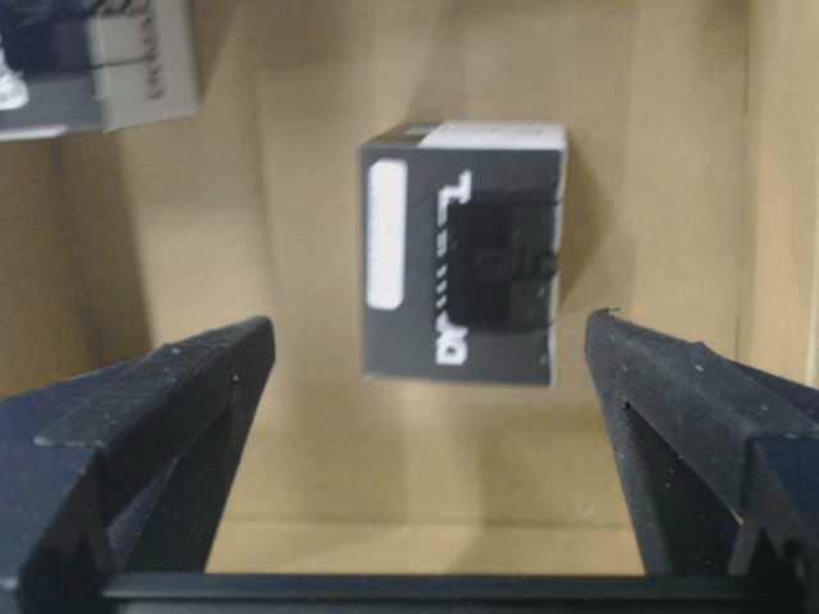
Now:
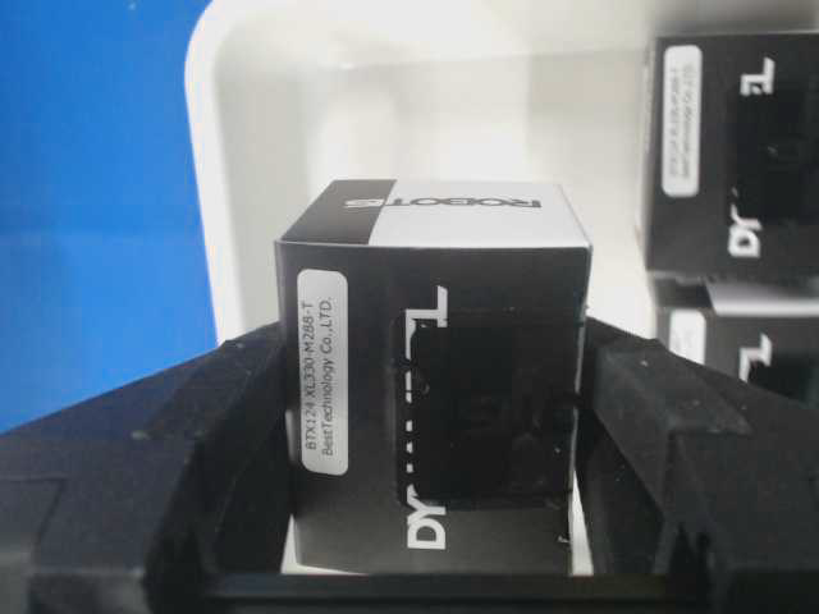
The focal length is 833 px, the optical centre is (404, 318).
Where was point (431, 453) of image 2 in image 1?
moved
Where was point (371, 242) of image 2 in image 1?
moved
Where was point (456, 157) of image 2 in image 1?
out of view
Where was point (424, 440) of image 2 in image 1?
moved
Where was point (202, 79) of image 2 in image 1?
out of view
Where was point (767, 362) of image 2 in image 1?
out of view
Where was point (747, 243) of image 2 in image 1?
out of view
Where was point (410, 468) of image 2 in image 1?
moved
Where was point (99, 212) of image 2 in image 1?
out of view
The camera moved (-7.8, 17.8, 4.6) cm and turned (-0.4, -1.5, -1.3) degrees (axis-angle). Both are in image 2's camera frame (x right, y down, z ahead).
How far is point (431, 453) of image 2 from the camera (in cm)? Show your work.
Same point in image 1: it moved, so can't triangulate
Depth by eye ≈ 13.0 cm
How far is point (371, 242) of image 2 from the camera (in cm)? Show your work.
Same point in image 1: it moved, so can't triangulate
Depth by eye ≈ 12.3 cm
